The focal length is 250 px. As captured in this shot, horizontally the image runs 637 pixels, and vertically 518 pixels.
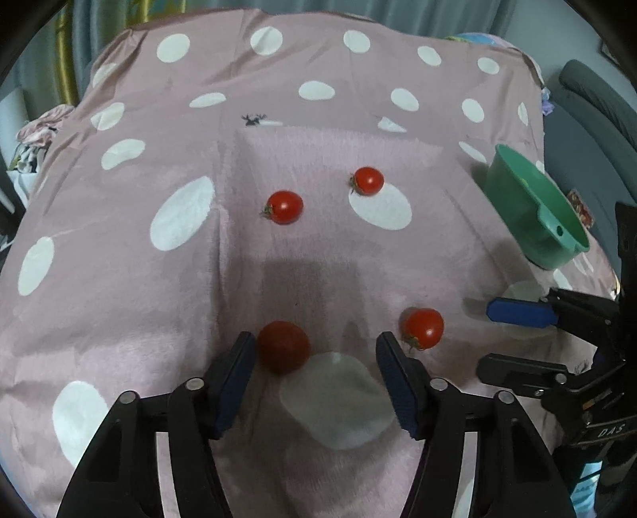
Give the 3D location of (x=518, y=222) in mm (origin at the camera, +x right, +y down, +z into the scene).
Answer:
(240, -58, 213)

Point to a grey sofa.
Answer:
[597,120]

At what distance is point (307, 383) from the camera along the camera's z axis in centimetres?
12.9

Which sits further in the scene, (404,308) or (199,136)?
(199,136)

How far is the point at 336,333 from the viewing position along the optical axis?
0.513ft

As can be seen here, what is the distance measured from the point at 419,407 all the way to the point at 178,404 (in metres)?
0.076

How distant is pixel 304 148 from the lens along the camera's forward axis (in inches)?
9.46

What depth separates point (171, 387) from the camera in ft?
0.344

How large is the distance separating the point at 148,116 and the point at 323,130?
0.313 metres

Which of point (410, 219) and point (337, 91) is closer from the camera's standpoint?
point (410, 219)

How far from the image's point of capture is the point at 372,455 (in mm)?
93

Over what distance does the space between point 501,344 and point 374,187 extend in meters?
0.189

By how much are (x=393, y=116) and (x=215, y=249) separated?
41.6cm

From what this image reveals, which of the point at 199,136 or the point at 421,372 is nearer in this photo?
the point at 421,372

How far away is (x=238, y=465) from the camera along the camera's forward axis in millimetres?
84

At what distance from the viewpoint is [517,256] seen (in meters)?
0.185

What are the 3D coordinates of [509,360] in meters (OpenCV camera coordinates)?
(0.096, 0.044, 0.087)

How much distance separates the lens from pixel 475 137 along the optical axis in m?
0.424

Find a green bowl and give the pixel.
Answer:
(534, 215)

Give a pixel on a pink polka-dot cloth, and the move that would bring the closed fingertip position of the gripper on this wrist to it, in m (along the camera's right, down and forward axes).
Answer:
(120, 279), offset (-0.151, -0.029, 0.014)
